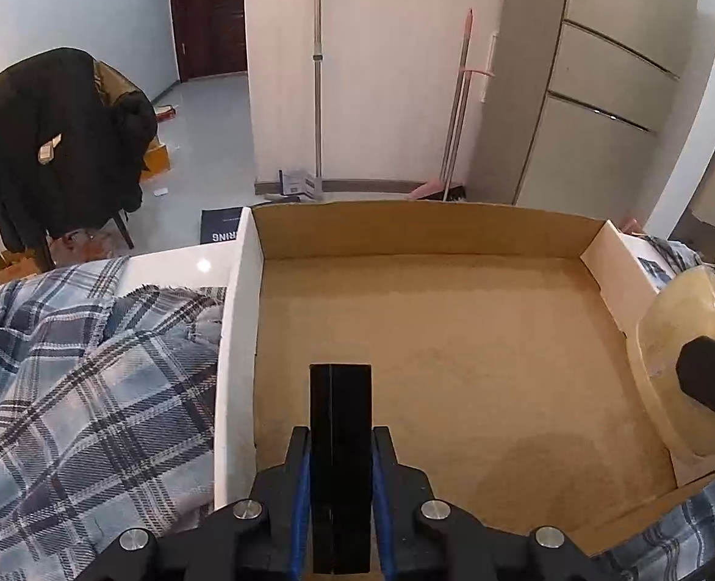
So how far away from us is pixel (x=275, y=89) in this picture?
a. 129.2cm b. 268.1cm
a

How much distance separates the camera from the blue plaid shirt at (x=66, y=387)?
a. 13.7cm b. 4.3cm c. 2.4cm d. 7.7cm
a

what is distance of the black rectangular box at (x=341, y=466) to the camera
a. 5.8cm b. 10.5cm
b

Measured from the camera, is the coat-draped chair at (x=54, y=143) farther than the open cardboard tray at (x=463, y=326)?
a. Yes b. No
a

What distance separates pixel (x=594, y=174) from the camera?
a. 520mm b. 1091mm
b

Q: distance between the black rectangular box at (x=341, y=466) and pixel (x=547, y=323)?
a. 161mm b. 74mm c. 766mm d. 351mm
a

